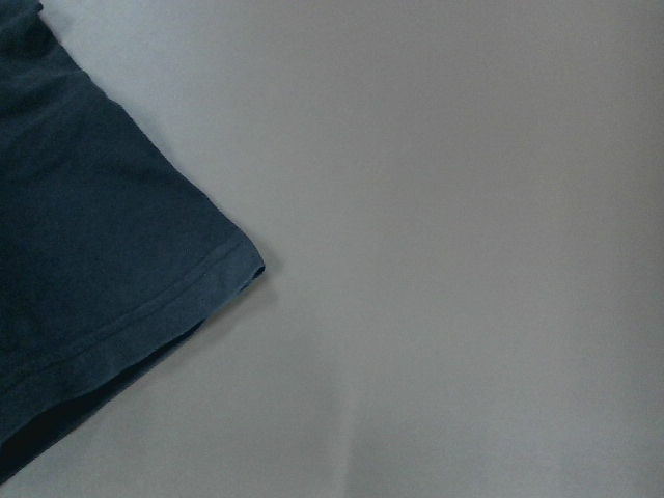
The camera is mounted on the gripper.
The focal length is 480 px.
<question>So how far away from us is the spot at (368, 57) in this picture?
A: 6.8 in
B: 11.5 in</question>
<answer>B</answer>
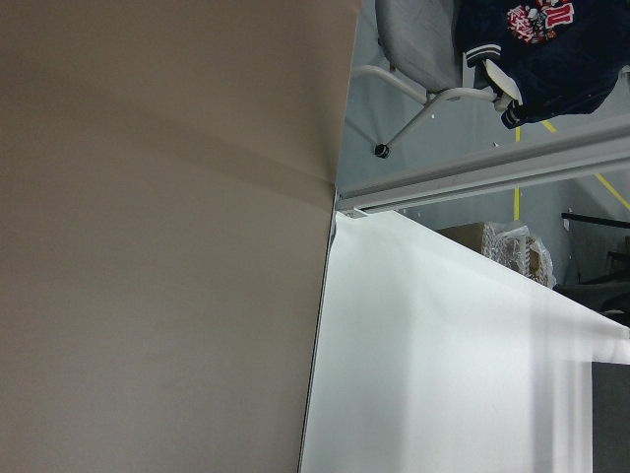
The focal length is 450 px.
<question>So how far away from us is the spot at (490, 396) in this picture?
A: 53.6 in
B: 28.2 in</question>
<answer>B</answer>
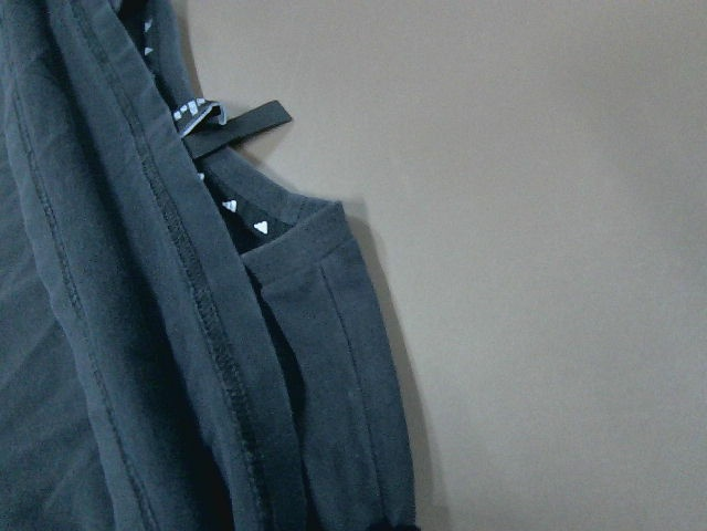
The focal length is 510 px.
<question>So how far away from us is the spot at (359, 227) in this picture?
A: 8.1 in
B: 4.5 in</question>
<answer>A</answer>
